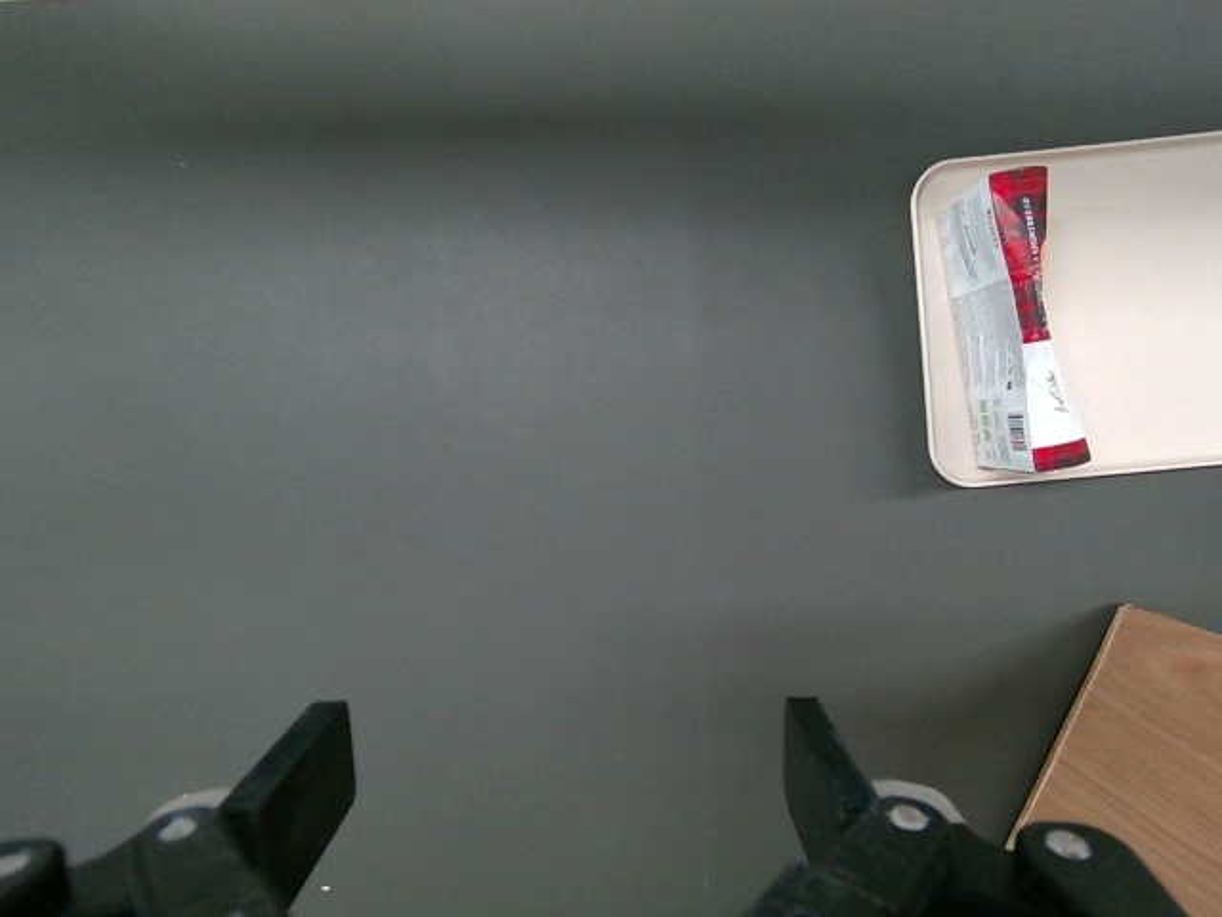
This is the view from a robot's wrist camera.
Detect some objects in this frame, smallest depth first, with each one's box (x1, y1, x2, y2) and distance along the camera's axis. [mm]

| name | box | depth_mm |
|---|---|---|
| red and white packet | [938, 166, 1090, 472] | 522 |
| beige tray | [911, 132, 1222, 487] | 599 |

